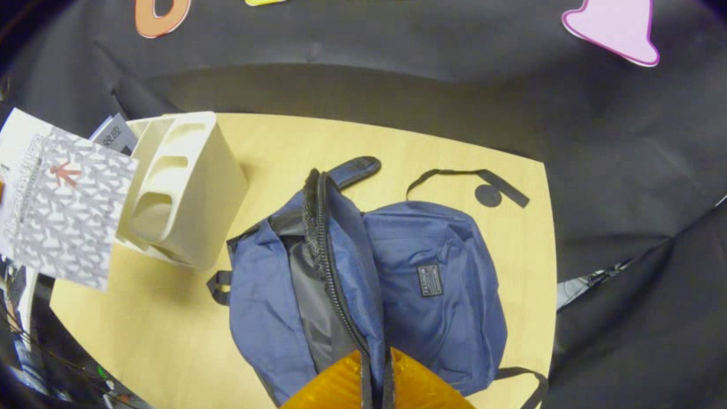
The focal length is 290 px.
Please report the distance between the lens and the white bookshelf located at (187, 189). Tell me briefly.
The distance between the lens and the white bookshelf located at (187, 189) is 38.3 cm.

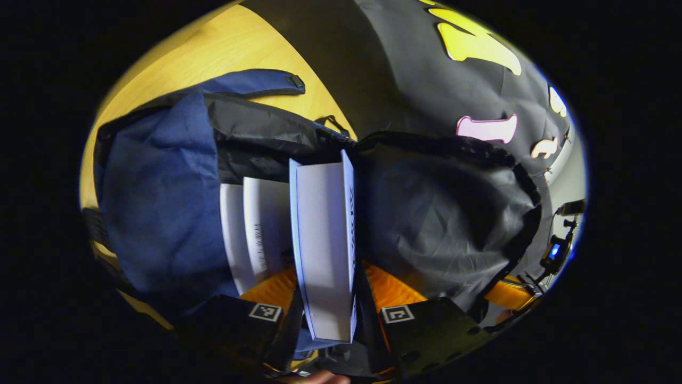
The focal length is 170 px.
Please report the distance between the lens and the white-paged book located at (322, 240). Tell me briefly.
The distance between the lens and the white-paged book located at (322, 240) is 8.9 cm.

